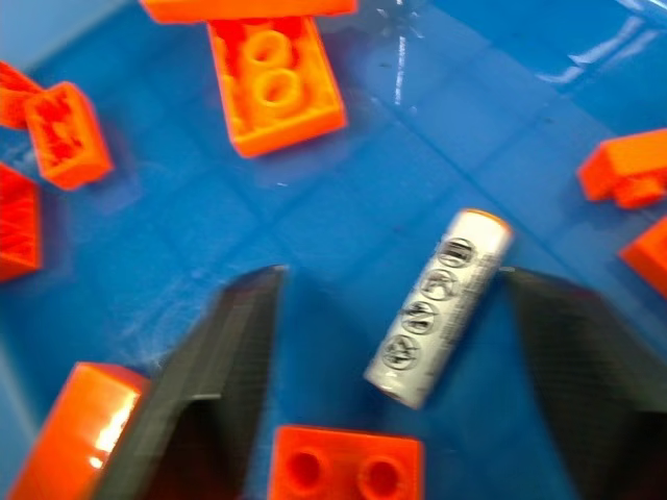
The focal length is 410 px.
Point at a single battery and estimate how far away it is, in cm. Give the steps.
Location: (440, 309)
Opposite edges: (390, 395), (491, 214)
Apparent size = √((491 - 390)² + (395 - 214)²) = 207 px
Physical size ≈ 5.0 cm
Distance = focal length · physical size / apparent size = 410 · 5.0 / 207 = 9.9 cm
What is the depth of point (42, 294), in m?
0.124
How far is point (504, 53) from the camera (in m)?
0.130
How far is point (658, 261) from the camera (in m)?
0.095
